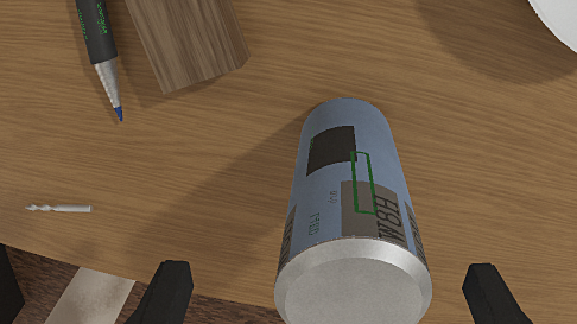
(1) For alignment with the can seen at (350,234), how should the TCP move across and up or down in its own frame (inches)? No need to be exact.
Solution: Right: 0 inches and up: 1 inch.
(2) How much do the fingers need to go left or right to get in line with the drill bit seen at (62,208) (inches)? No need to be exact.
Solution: Left: 8 inches.
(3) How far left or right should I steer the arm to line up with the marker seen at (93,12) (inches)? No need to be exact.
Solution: Left: 5 inches.
